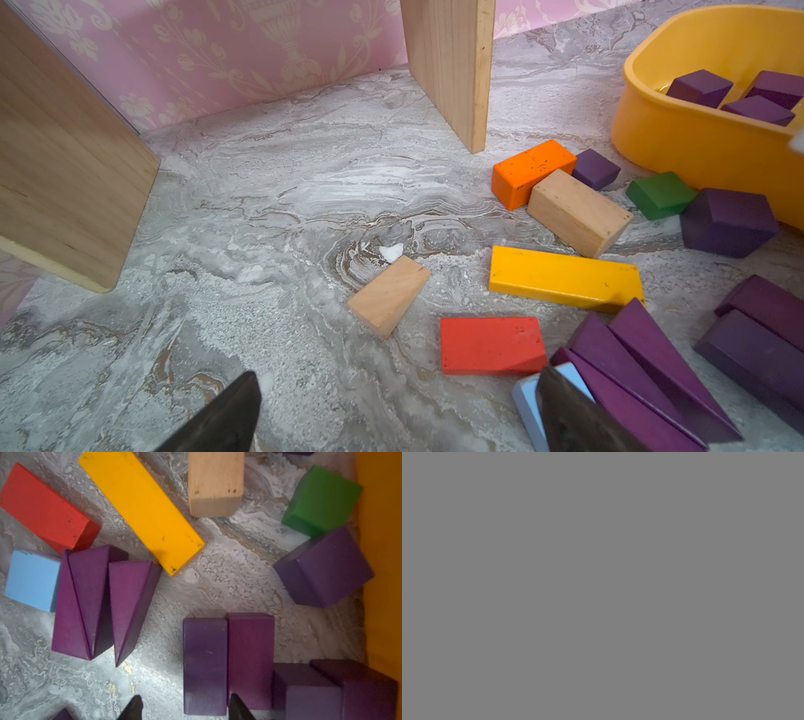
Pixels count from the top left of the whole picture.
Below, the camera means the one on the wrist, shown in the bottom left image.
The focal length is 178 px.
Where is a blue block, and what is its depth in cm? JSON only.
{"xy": [32, 581], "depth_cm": 10.5}
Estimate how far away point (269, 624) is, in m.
0.111
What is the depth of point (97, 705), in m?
0.142
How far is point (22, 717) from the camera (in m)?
0.148
